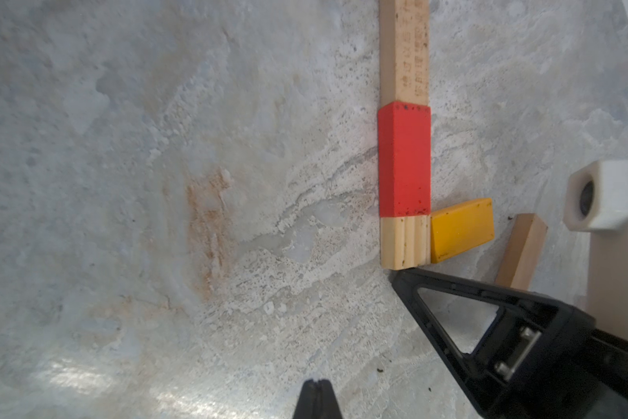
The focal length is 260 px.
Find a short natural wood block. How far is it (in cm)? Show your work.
Pixel: (404, 241)
Edge pixels: (380, 243), (430, 241)
Size in the image = sqrt((430 - 380)**2 + (243 - 241)**2) = 50 px
Real size ~ 3.2 cm
Distance from the camera = focal length * real size / size in the image = 260 * 3.2 / 50 = 16.6 cm
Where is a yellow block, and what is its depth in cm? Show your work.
Pixel: (461, 228)
Edge pixels: (453, 205), (468, 250)
Size in the image = sqrt((468 - 453)**2 + (250 - 205)**2) = 47 px
Real size ~ 3.2 cm
Distance from the camera = focal length * real size / size in the image = 260 * 3.2 / 47 = 17.7 cm
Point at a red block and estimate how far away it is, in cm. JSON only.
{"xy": [403, 159], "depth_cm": 15.3}
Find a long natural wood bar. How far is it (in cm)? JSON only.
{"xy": [403, 49], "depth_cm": 14.7}
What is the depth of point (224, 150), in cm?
12.4
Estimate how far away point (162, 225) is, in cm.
11.6
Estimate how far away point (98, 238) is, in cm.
10.7
